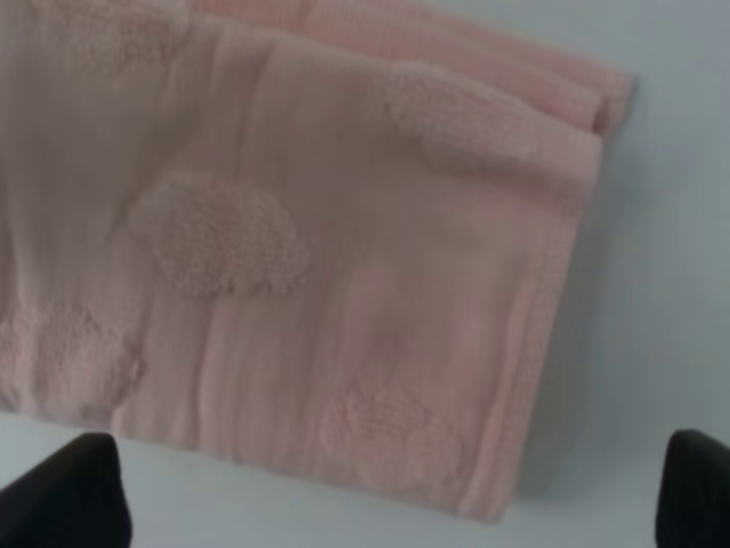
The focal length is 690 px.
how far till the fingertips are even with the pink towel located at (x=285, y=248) around 76 mm
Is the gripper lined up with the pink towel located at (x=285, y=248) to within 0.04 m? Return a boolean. true
